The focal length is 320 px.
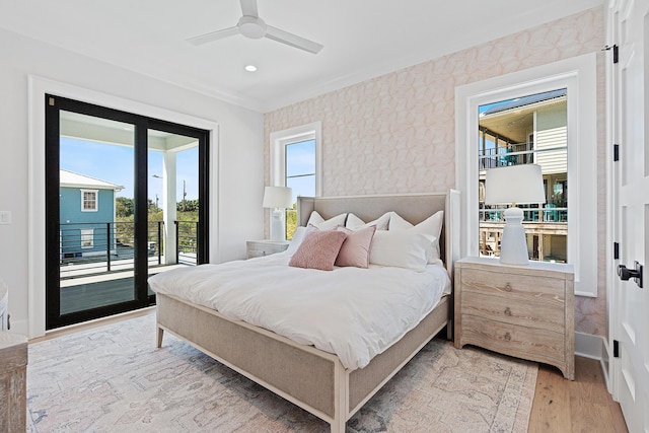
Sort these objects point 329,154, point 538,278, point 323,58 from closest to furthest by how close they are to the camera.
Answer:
point 538,278, point 323,58, point 329,154

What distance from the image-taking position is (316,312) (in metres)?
1.50

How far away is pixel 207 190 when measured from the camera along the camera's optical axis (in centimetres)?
428

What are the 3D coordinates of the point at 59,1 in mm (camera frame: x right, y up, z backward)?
(-2061, 1670, -2463)

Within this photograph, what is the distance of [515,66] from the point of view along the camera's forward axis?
107 inches

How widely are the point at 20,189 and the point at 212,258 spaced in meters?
2.02

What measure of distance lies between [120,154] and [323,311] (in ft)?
10.8

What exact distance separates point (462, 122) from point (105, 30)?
3377mm

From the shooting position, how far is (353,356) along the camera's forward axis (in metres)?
1.35

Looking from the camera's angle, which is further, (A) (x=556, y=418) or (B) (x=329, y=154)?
(B) (x=329, y=154)

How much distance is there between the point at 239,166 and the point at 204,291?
2.77 m

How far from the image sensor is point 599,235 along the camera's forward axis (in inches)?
93.4

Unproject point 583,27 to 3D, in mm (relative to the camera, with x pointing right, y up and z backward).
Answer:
(1991, 1449, -2436)

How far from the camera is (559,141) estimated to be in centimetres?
264

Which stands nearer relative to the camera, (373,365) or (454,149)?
(373,365)

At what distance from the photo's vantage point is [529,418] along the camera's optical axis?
168 cm

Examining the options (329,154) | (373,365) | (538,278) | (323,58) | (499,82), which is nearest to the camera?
(373,365)

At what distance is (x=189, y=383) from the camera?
6.64ft

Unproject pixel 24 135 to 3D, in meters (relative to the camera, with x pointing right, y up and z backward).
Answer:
(-2.63, 0.71, -2.79)

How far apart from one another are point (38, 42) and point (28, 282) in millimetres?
2153

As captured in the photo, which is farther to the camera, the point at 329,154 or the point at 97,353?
the point at 329,154

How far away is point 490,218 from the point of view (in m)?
2.98

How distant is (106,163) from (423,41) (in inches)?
139
